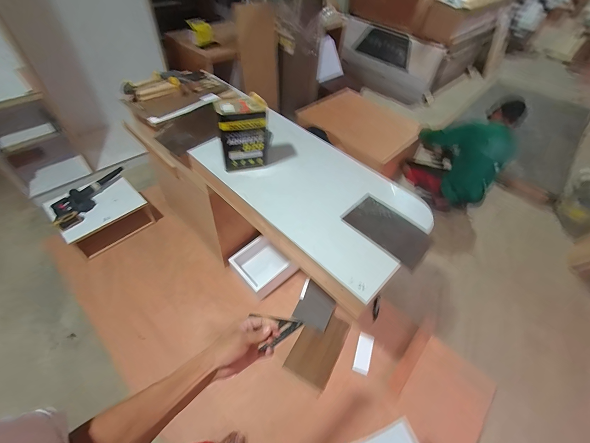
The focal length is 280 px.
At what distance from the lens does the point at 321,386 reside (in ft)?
4.320

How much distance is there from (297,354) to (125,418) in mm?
1121

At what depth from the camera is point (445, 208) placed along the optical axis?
2.352 m

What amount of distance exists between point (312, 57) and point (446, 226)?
74.72 inches

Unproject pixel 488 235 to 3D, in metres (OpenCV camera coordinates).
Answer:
(1.568, 0.110, 2.245)

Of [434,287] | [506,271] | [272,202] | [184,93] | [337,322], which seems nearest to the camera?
[272,202]

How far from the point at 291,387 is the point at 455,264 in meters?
1.395

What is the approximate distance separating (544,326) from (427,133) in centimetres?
167.1

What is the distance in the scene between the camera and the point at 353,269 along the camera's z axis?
130.5 cm

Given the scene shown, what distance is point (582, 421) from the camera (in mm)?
1394

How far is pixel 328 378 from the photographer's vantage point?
1.338 metres

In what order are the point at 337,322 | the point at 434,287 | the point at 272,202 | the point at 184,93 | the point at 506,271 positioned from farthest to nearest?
the point at 506,271 > the point at 434,287 > the point at 337,322 > the point at 184,93 > the point at 272,202

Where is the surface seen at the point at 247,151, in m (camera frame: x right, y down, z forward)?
(-0.174, -0.258, 1.020)

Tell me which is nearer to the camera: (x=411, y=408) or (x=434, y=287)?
(x=411, y=408)

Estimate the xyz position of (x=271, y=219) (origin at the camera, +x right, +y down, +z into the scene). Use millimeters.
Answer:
(-110, -10, 1286)

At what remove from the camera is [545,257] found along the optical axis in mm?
1984

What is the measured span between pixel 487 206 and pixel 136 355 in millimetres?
2727

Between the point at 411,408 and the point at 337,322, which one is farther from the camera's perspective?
the point at 337,322

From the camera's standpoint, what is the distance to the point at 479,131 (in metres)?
2.076

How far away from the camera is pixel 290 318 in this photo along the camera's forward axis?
5.085ft

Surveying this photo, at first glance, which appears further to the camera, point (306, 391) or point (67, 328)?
point (67, 328)

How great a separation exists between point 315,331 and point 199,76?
146.7cm

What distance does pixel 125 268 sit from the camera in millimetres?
1759
